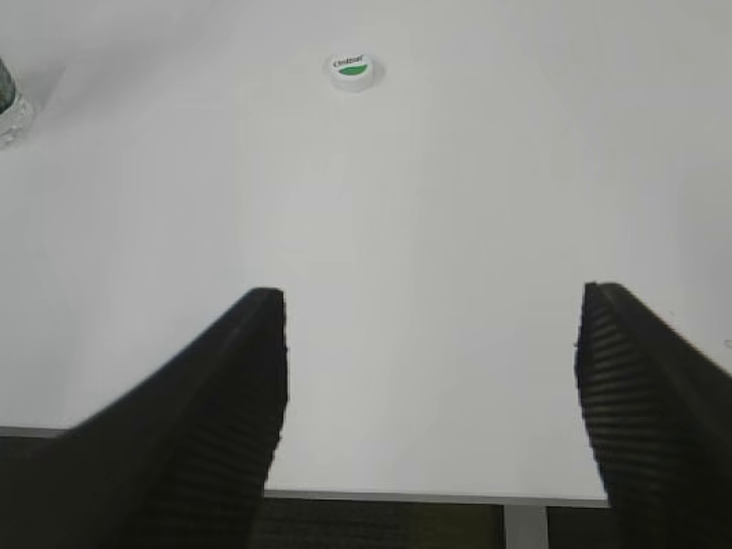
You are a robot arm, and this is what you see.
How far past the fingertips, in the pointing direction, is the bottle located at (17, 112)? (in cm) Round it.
32 centimetres
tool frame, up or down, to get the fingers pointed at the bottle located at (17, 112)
down
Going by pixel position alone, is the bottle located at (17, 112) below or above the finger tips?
above
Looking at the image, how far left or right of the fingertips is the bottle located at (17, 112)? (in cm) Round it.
left 26 centimetres
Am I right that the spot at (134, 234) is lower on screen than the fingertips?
no
